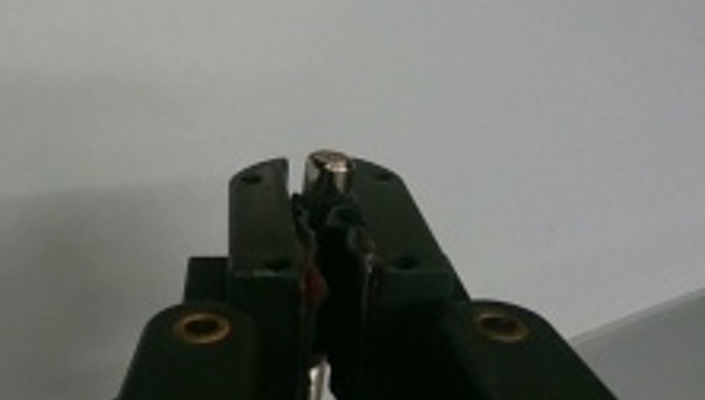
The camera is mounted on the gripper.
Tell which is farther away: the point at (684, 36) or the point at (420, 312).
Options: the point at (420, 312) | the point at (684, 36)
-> the point at (684, 36)
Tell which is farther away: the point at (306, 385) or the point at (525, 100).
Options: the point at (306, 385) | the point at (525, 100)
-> the point at (525, 100)
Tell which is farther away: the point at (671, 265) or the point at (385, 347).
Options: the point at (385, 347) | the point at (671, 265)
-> the point at (671, 265)
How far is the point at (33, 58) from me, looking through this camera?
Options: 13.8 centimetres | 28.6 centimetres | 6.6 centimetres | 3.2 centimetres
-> 13.8 centimetres
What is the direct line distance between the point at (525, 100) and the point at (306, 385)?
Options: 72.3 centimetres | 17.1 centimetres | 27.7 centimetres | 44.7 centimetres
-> 17.1 centimetres
